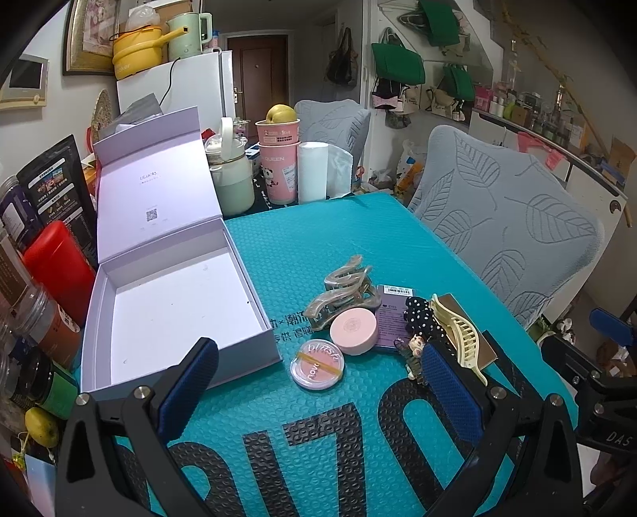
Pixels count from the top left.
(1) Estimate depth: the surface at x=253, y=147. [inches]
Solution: 24.5 in
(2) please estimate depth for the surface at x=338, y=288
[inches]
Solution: 10.7 in
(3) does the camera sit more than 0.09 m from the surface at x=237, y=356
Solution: Yes
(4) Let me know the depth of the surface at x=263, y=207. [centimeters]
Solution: 49.5 cm
